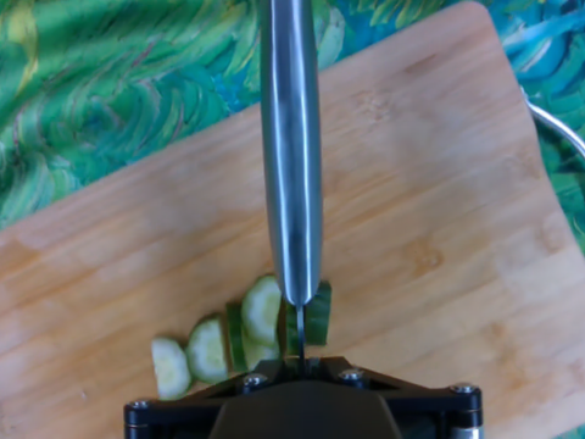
how far away is the spot at pixel (357, 60) from the camera in this shot
Answer in a sentence.
The spot at pixel (357, 60) lies at roughly 275 mm from the camera.

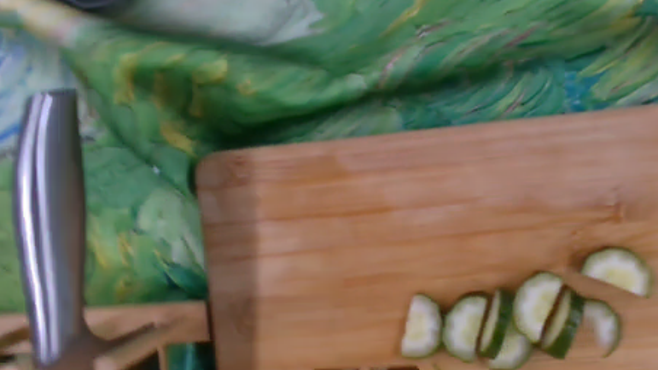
how far away is the spot at pixel (90, 273) from the camera in this shot
Answer in a sentence.
The spot at pixel (90, 273) lies at roughly 380 mm from the camera.

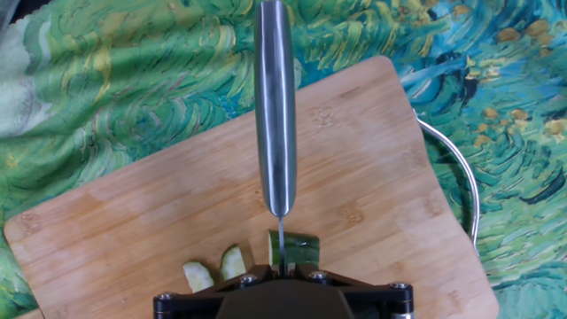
how far away is the spot at pixel (291, 178) from the camera in this shot
Answer in a sentence.
The spot at pixel (291, 178) lies at roughly 161 mm from the camera.

